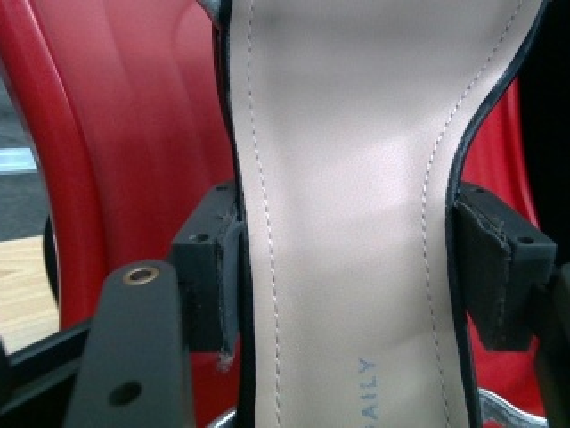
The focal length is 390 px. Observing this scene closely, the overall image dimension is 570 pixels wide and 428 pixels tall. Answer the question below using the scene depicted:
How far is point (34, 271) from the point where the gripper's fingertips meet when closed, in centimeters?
46.6

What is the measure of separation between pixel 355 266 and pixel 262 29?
0.196 feet

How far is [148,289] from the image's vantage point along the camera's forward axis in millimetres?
72

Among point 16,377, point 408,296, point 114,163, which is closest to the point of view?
point 16,377

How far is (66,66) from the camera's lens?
0.134m

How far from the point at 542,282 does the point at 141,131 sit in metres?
0.136

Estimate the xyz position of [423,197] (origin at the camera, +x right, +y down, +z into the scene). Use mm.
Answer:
(33, -4, 90)

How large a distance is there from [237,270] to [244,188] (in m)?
0.019

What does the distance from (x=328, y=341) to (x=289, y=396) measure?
15 millimetres

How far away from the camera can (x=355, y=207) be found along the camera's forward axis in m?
0.090

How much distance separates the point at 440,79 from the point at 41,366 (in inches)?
4.05

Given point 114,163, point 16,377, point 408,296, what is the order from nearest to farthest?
point 16,377, point 408,296, point 114,163

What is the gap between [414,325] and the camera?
87 mm

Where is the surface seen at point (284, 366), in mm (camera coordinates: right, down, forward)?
(0, 34, 86)

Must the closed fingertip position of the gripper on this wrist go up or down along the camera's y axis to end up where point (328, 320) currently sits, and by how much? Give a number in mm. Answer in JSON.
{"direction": "down", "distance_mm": 22}

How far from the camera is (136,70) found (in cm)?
14.9

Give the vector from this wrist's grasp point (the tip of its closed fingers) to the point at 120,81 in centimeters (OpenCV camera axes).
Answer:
(-8.0, -5.0, 3.6)

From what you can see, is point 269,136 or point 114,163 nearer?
point 269,136

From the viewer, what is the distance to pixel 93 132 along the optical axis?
139 mm

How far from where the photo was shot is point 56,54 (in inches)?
5.19

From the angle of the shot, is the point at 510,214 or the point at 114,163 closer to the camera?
the point at 510,214

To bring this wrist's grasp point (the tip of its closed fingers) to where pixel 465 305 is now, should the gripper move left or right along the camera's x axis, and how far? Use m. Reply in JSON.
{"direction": "right", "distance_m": 0.022}

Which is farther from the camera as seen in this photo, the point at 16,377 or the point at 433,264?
the point at 433,264

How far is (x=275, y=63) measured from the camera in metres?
0.093

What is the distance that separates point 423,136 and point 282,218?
1.56 inches

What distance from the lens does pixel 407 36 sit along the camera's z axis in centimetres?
9.5

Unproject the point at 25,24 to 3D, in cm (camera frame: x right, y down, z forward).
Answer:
(-7.8, -5.8, 12.5)
